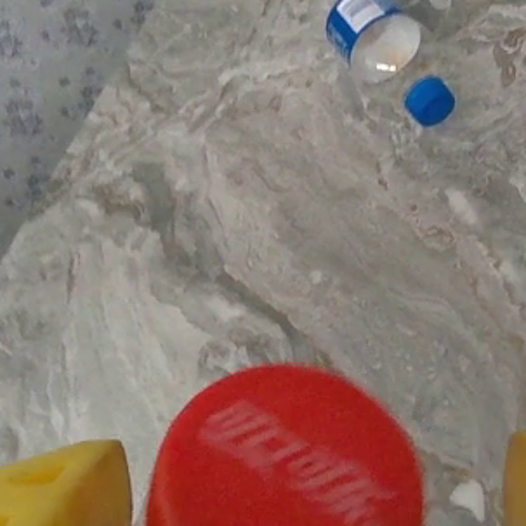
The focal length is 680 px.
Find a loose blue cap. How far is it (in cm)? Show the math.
Position in the image: (429, 103)
Edge pixels: (413, 84), (446, 117)
Size in the image = sqrt((446 - 413)^2 + (117 - 84)^2) = 47 px
True size ≈ 3.2 cm
Depth = focal length * true size / size in the image = 680 * 3.2 / 47 = 46.3 cm
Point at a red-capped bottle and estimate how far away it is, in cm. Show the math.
Position in the image: (283, 499)
Edge pixels: (148, 495), (422, 495)
Size in the image = 422 - 148 = 274 px
True size ≈ 2.7 cm
Depth = focal length * true size / size in the image = 680 * 2.7 / 274 = 6.7 cm
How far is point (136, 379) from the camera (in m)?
0.536
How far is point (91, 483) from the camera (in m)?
0.080
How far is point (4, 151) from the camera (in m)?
0.715
